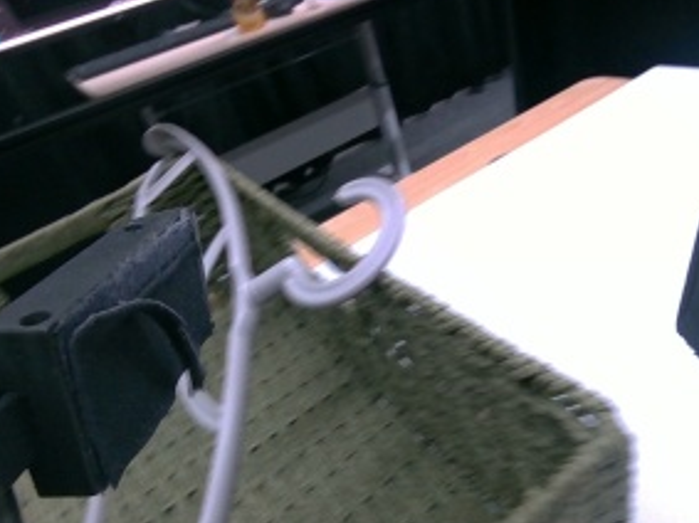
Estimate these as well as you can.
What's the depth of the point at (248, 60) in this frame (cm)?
110.2 cm
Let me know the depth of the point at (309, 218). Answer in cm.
205.0 cm
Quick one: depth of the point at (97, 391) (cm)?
7.2 cm
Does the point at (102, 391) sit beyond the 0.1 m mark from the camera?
nope
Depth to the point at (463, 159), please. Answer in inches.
23.7 in
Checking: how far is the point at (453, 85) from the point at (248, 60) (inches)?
64.0 in
